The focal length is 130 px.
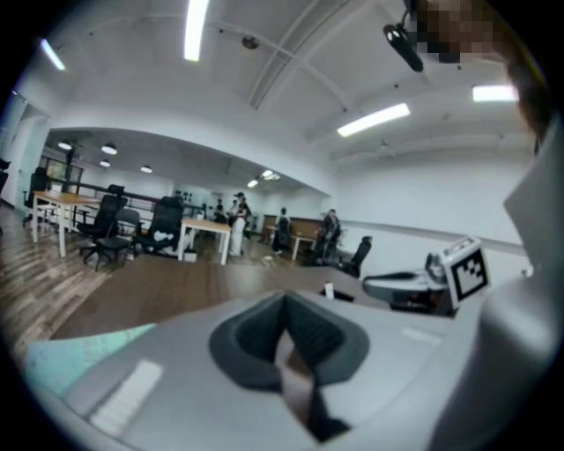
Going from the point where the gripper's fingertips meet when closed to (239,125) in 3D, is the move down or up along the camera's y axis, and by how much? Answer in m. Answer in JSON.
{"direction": "up", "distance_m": 2.106}

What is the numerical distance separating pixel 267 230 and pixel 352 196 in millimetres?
3831

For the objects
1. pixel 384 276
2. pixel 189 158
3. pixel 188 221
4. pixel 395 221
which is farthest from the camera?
pixel 189 158

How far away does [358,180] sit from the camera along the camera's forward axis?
3.234m

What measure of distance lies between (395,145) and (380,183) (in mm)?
938

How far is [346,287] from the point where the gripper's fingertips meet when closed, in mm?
681

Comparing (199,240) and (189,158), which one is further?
(189,158)

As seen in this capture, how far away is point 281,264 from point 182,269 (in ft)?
9.803

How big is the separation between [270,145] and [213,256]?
2.810 metres

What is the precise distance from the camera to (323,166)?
353.7 cm

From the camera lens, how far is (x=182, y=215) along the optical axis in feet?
6.436

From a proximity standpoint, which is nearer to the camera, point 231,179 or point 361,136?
point 361,136

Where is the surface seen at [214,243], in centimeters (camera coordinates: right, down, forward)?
(-211.2, 59.9, 380.3)

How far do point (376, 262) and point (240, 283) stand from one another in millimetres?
3160

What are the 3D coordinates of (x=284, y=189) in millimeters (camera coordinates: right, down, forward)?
(45, -1561, 5900)

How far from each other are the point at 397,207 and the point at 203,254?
4.378 meters

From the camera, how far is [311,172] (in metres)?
3.344

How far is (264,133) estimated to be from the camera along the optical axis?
102.49 inches

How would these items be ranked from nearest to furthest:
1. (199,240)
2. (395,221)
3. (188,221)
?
(188,221) → (395,221) → (199,240)

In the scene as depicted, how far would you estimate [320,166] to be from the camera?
11.407 feet

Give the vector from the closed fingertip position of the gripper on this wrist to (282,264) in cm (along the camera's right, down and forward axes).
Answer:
(-2.8, 98.0, 317.8)

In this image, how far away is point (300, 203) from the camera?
5.387 meters

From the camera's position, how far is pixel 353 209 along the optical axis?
327.1 centimetres

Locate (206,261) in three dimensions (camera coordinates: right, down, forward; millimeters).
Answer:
(-1528, 741, 2390)

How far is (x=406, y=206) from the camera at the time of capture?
7.008ft

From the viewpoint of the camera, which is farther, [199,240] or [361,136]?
[199,240]

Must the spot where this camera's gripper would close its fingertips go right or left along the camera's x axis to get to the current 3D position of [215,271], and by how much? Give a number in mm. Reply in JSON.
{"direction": "left", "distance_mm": 296}
